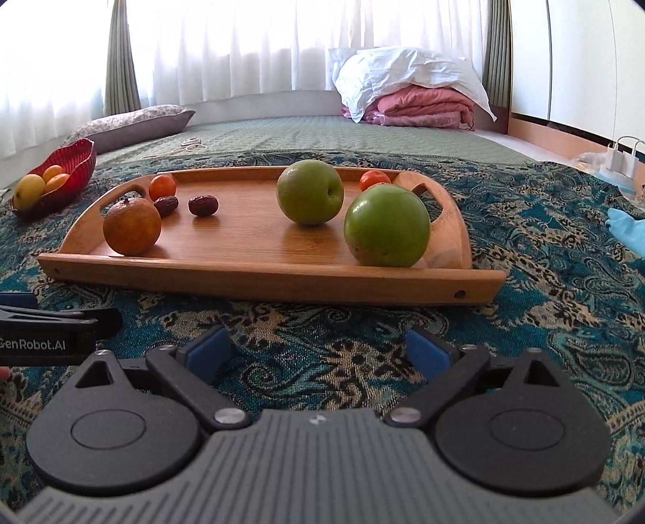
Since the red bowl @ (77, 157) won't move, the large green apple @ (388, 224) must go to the left in the image to meet it.
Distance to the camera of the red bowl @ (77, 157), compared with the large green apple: farther.
